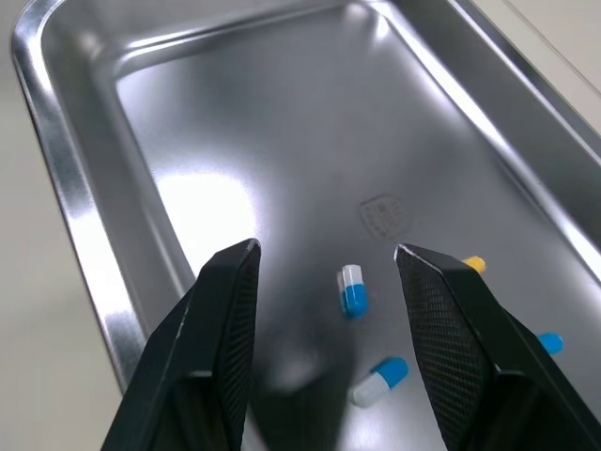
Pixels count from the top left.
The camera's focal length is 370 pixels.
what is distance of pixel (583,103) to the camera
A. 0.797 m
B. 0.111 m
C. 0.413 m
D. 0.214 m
D.

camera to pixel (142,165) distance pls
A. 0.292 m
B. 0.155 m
B.

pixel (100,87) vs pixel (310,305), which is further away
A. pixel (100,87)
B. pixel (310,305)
A.

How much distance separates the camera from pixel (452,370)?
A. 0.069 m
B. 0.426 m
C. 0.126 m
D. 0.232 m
A.

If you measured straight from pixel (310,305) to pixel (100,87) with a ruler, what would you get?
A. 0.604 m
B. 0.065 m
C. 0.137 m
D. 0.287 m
C.

